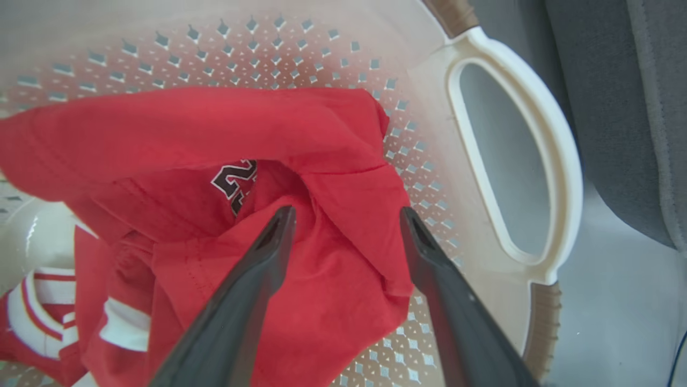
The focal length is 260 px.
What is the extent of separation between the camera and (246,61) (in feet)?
0.483

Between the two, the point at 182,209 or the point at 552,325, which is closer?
the point at 552,325

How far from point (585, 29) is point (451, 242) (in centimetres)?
24.4

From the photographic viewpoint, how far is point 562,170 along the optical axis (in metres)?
0.082

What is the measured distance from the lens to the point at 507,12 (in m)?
0.274

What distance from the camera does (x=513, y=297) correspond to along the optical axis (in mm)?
117

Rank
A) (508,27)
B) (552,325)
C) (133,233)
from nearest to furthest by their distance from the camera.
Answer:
(552,325) < (133,233) < (508,27)

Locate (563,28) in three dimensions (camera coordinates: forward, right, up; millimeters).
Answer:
(231, 205, 165)

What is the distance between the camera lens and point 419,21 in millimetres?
94

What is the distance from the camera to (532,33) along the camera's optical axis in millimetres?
265

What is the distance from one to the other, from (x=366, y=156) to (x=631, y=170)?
0.271 m

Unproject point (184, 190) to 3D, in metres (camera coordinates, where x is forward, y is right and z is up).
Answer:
(0.136, -0.085, 0.008)

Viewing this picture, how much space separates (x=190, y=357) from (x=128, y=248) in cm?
10.2

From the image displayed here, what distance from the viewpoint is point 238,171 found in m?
0.151

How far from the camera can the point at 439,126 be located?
4.47 inches

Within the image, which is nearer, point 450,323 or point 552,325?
point 450,323

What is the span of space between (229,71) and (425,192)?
5.27 inches

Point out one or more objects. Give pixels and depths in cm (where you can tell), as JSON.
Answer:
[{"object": "basket", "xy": [300, 48]}, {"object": "clothing", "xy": [214, 129]}, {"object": "numbered jersey", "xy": [236, 183], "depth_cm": 15.0}]
